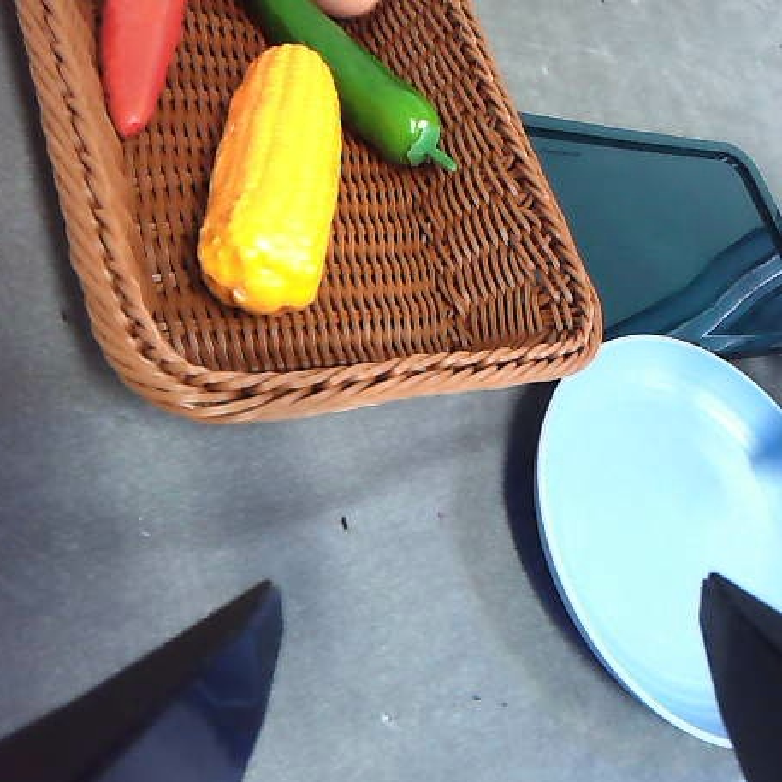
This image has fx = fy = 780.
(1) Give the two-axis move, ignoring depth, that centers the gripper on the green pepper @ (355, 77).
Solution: 6 cm left, 9 cm up
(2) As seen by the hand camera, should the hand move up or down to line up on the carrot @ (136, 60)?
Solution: up
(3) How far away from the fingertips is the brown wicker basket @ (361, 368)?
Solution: 15 cm
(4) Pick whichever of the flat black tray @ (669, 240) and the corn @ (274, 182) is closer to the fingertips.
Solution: the corn
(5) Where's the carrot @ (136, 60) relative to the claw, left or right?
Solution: left
